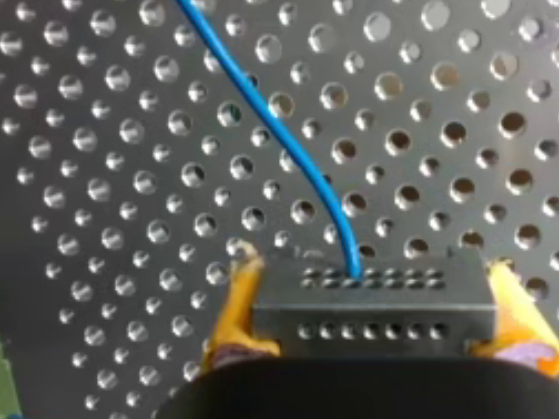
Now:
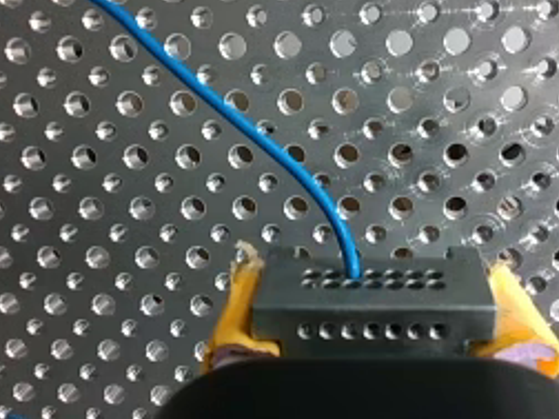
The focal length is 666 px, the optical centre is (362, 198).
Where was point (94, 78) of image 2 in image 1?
[348, 66]
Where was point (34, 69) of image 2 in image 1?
[287, 67]
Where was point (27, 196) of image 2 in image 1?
[288, 200]
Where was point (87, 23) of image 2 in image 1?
[337, 8]
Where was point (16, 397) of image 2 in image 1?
hidden
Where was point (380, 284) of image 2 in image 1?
on the gripper
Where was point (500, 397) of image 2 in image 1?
on the gripper
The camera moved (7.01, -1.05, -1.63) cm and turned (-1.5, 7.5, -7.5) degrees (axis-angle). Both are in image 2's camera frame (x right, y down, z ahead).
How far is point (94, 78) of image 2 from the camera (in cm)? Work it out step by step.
In image 1: (348, 66)
Lens distortion: small
With the camera's turn undone = (348, 66) rotated by (1.5, -7.5, 7.5) degrees = (279, 40)
Disparity in x = 279 − 94 = 185 px
Pixels from centre = 279 − 362 = -83 px
Depth = (focal length × move right − pixels from centre × move ahead) ÷ disparity = (666 × 7.01 − (-83) × (-1.63)) ÷ 185 = (4668.66 − 135.29) ÷ 185 = 4533.37 ÷ 185 = 24.5 cm
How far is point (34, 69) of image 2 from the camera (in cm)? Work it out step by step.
In image 1: (287, 67)
Lens distortion: small
With the camera's turn undone = (287, 67) rotated by (1.5, -7.5, 7.5) degrees = (216, 31)
Disparity in x = 216 − 34 = 182 px
Pixels from centre = 216 − 362 = -146 px
Depth = (focal length × move right − pixels from centre × move ahead) ÷ disparity = (666 × 7.01 − (-146) × (-1.63)) ÷ 182 = (4668.66 − 237.98) ÷ 182 = 4430.68 ÷ 182 = 24.3 cm
